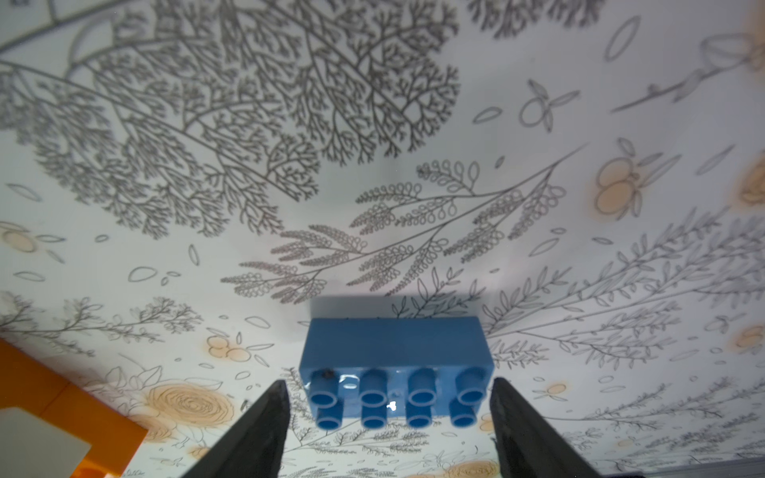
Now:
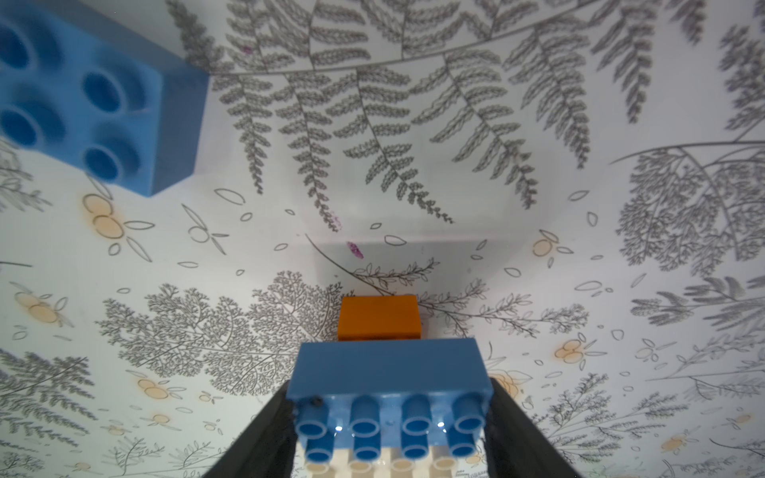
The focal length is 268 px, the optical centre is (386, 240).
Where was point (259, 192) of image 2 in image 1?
out of view
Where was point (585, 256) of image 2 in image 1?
[84, 240]
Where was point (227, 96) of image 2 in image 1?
out of view
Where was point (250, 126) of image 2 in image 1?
out of view
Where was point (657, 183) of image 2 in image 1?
[37, 122]
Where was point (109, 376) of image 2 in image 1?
out of view
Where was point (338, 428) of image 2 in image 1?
moved
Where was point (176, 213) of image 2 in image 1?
out of view
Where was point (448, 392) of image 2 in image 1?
moved
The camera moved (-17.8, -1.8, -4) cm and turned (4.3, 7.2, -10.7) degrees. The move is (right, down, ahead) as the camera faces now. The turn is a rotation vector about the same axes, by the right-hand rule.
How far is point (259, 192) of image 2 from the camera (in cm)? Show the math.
Match in image 1: out of view, so can't triangulate
Depth by eye ≈ 9.2 cm
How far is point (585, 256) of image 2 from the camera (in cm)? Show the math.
Match in image 1: (84, 240)
Lens distortion: small
With the camera's turn undone = (84, 240) rotated by (-4.3, -7.2, 10.7) degrees = (1, 193)
Parallax in x = 1 - 585 = -584 px
Pixels from centre = 1 - 386 = -385 px
Depth = (focal length · move right - pixels from centre · move ahead) / parallax = (268 · (-17.8) - (-385) · (-4)) / (-584) = (-4770.4 - 1540) / (-584) = -6310.4 / (-584) = 10.8 cm
